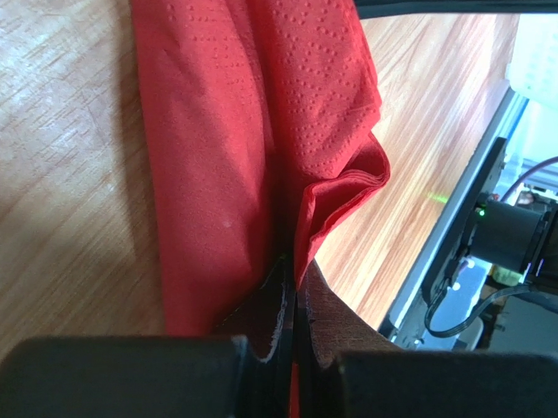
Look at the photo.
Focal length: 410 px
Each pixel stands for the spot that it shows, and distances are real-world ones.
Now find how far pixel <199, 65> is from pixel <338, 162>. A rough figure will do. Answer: 4 cm
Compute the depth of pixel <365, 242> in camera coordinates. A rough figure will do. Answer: 22 cm
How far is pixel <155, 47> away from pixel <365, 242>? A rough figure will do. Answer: 16 cm
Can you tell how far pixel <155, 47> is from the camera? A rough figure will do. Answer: 8 cm
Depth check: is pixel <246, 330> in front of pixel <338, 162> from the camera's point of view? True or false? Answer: true
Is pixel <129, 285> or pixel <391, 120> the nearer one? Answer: pixel <129, 285>
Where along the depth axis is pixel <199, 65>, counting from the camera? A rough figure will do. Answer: 8 cm
